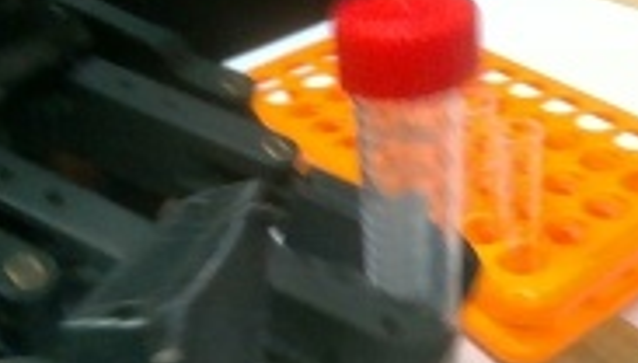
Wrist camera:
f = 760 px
Depth of the spot at pixel column 563, row 40 from the viewer in inches?
=> 20.0
I'd like to know the distance between the spot at pixel column 33, row 43 and the spot at pixel column 308, row 319. In inches, please.
=> 3.1
Could you estimate how much farther the spot at pixel column 33, row 43 is from the camera than the spot at pixel column 231, row 294 in inches?
=> 3.0
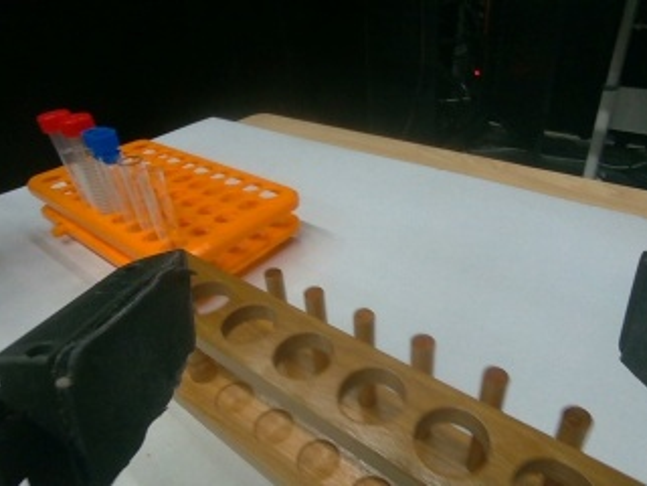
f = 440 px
Depth of the spot at pixel column 395, row 110 from the viewer in inches?
=> 63.8
I'd like to know the distance between the spot at pixel column 77, row 21 and the spot at pixel column 623, row 416. In inches, please.
=> 50.2
Could you estimate how much farther the spot at pixel column 77, row 21 is from the camera than the spot at pixel column 623, row 416 in inches?
=> 33.6
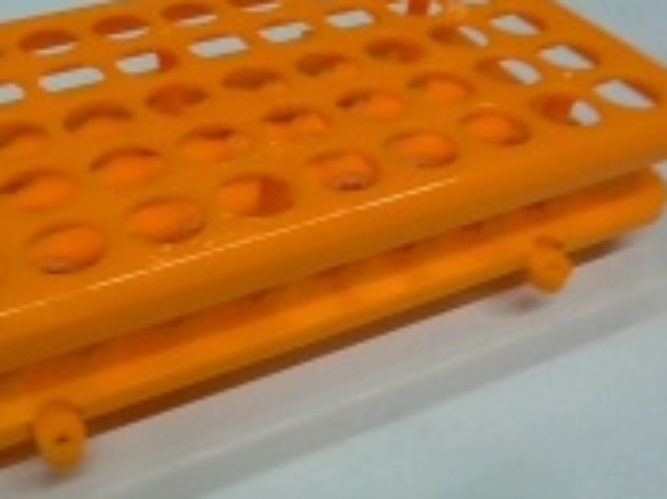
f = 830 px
Depth of the spot at pixel column 215, row 287 from the viewer in inches?
=> 7.0
I'd like to know the distance between the spot at pixel column 299, row 417 and the spot at pixel column 215, row 302. In inches, please.
=> 1.7
Could you estimate how much farther the spot at pixel column 272, row 127 is from the camera than the spot at pixel column 215, row 302 in inches?
=> 1.3
